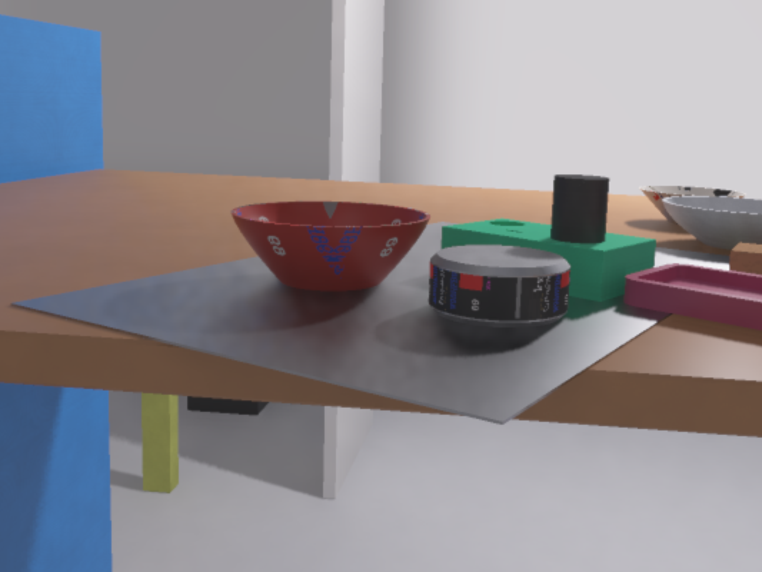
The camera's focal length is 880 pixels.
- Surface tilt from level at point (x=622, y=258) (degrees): 90
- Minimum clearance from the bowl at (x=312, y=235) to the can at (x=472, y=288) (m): 0.029
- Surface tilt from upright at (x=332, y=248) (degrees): 32
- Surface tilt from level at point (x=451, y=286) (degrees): 90
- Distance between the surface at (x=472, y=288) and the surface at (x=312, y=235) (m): 0.111
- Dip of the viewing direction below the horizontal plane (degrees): 12
